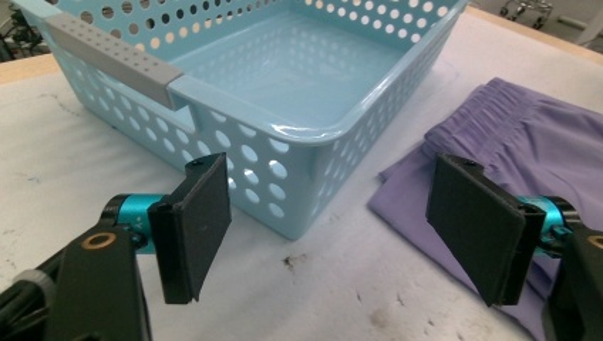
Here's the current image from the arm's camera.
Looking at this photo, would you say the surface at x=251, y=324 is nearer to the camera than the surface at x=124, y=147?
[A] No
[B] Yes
B
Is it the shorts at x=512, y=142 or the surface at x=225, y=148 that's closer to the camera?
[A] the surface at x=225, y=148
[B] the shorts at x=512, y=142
A
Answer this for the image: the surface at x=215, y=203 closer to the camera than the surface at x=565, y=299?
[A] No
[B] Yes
A
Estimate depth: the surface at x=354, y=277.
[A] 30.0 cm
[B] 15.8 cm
B
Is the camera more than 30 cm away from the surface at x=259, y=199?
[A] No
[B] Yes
A
